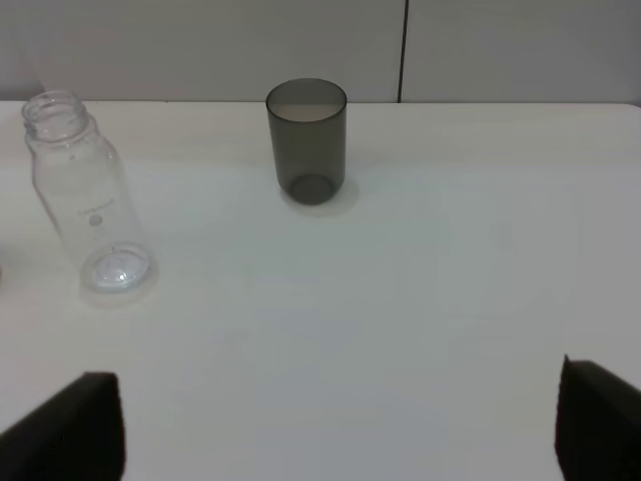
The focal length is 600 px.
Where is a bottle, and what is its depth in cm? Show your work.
Position in the image: (88, 205)
Edges: (40, 94), (135, 299)
Size in pixels = √((135 − 40)² + (299 − 94)²) = 226 px
Physical size ≈ 17.3 cm
Depth = focal length × physical size ÷ size in pixels = 600 × 17.3 ÷ 226 = 45.9 cm
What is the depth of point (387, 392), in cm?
40.8
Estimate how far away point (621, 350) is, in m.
0.417
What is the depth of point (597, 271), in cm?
46.7
